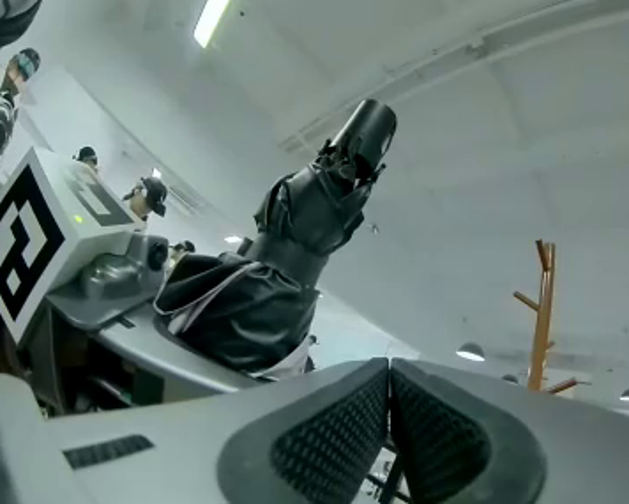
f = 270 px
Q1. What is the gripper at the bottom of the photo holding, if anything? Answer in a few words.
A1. Nothing

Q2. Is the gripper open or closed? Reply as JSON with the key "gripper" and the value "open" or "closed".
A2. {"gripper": "closed"}

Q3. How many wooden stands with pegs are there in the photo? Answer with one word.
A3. One

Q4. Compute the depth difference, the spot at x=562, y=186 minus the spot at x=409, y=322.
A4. Approximately -324 cm.

